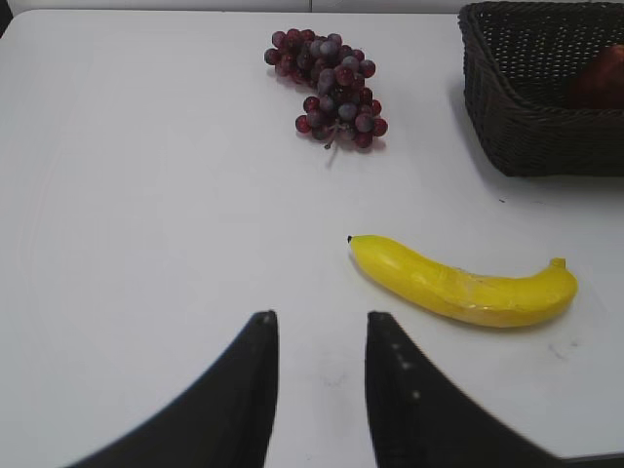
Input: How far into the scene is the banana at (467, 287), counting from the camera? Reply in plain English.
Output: The distance between the lens and the banana at (467, 287) is 32.9 centimetres.
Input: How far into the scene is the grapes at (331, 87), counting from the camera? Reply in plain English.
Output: The distance between the lens and the grapes at (331, 87) is 43.6 centimetres.
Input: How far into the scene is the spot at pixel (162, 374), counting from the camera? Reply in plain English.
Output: The distance between the lens and the spot at pixel (162, 374) is 30.8 centimetres.
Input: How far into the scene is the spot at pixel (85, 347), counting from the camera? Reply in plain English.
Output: The distance between the lens and the spot at pixel (85, 347) is 31.5 centimetres.
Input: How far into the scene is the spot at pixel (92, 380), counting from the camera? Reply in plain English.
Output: The distance between the lens and the spot at pixel (92, 380) is 30.2 centimetres.
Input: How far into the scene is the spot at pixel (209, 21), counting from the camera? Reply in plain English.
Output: The distance between the lens and the spot at pixel (209, 21) is 58.3 centimetres.
